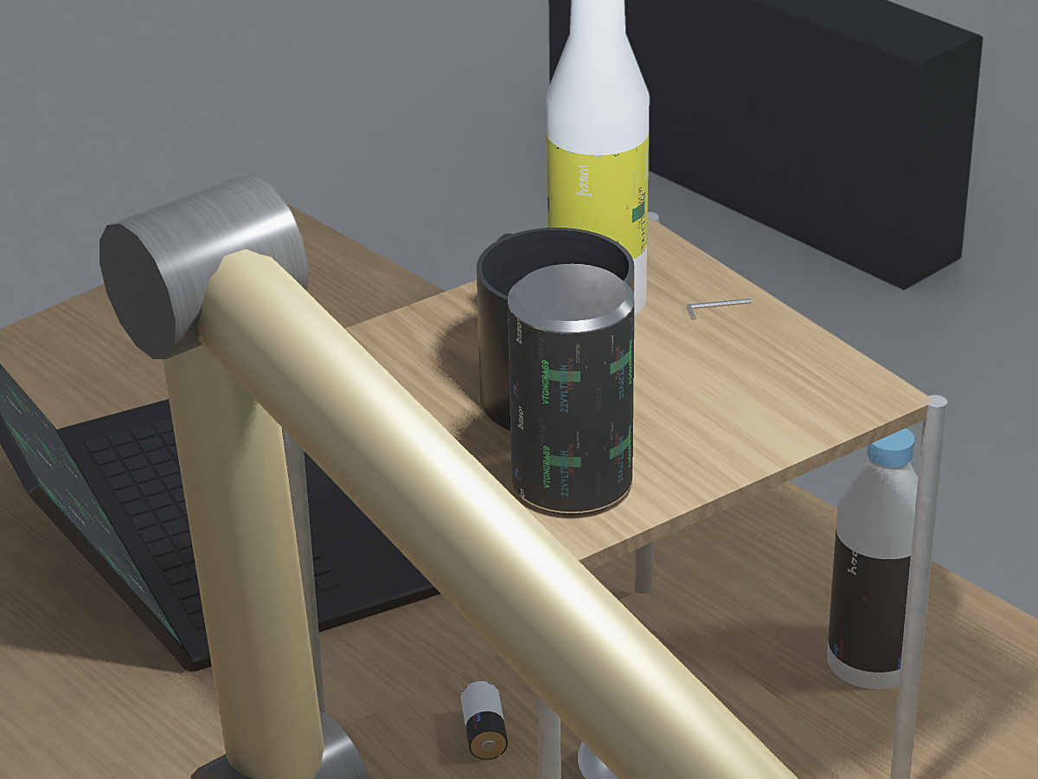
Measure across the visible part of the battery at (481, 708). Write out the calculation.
Actual span ≈ 5.5 cm
Endpoints: (476, 681), (490, 758)
Apparent span = √((490 - 476)² + (758 - 681)²) = 78 px
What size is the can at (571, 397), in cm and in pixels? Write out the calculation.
Actual span ≈ 13.4 cm
Endpoints: (571, 264), (571, 514)
Apparent span = 514 - 264 = 250 px
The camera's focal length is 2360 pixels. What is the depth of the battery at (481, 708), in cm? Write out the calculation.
Depth = focal length × actual span / apparent span = 2360 × 5.5 / 78 = 166.4 cm
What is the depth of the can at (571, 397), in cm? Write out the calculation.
Depth = focal length × actual span / apparent span = 2360 × 13.4 / 250 = 126.5 cm
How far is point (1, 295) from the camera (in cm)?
384.8
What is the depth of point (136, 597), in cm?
159.6
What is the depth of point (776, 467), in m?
1.300
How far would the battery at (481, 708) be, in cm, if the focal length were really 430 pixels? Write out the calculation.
Depth = focal length × actual span / apparent span = 430 × 5.5 / 78 = 30.3 cm
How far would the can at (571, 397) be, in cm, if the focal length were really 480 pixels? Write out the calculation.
Depth = focal length × actual span / apparent span = 480 × 13.4 / 250 = 25.7 cm
